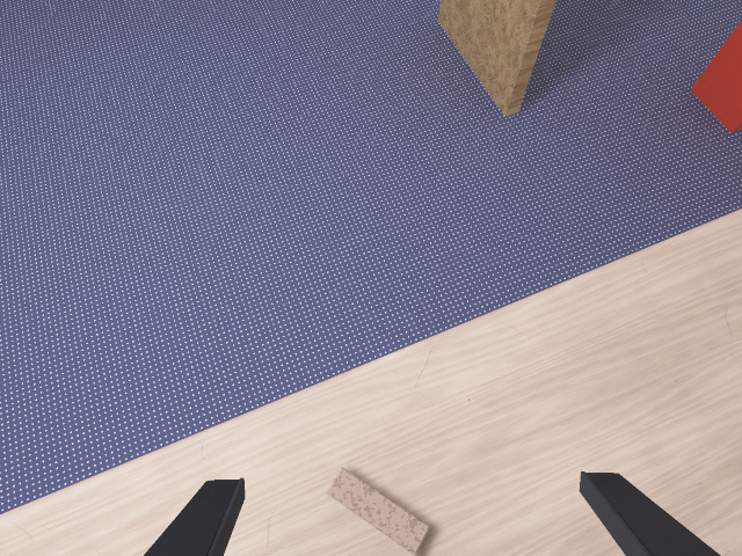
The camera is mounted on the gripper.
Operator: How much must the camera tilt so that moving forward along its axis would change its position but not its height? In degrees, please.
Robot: 65°
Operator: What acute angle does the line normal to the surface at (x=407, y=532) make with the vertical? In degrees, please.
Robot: 0°
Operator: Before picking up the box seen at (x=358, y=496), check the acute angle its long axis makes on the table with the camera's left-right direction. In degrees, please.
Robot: 32°
